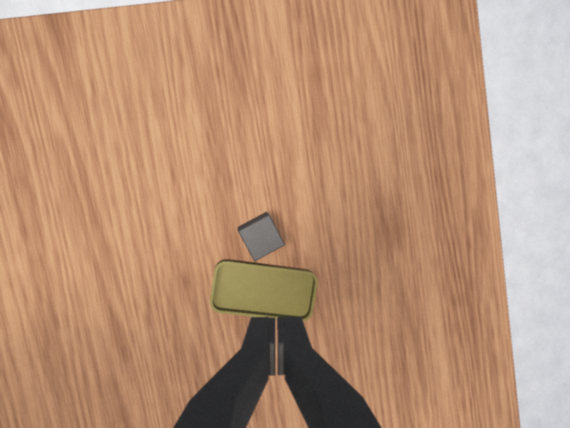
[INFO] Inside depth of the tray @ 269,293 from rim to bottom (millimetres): 9
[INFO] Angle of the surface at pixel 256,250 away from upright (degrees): 90
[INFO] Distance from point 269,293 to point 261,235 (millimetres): 67
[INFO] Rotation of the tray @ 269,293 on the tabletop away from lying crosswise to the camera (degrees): 9
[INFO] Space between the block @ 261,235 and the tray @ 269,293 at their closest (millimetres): 7
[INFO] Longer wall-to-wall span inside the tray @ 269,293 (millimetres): 93
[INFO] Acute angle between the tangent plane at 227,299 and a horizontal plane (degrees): 0
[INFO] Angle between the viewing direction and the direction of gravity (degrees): 9
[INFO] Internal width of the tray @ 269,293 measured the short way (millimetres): 44
